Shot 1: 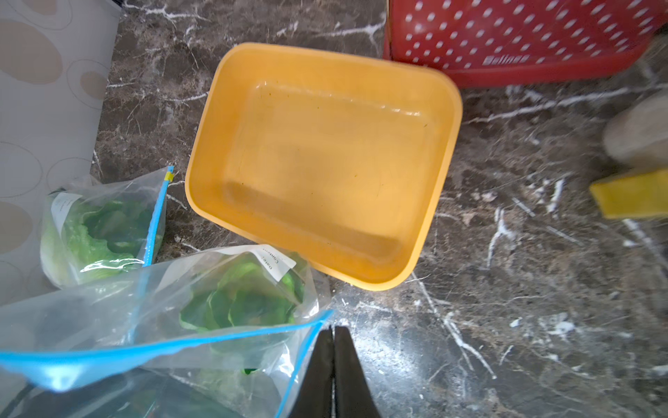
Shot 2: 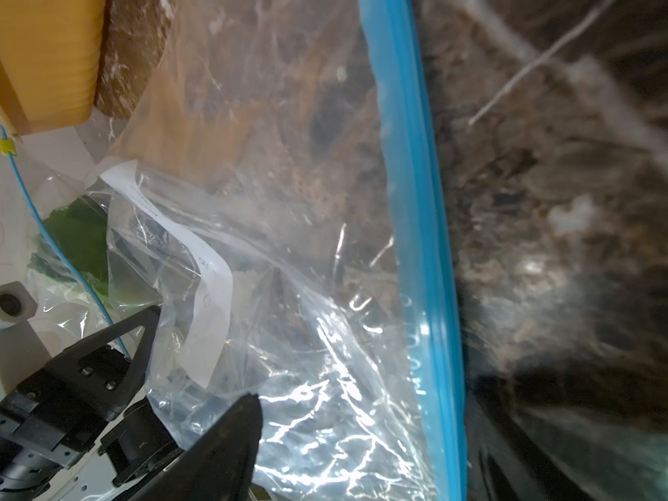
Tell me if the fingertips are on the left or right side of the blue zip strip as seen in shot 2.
Left.
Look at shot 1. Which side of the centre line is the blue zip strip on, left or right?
Left.
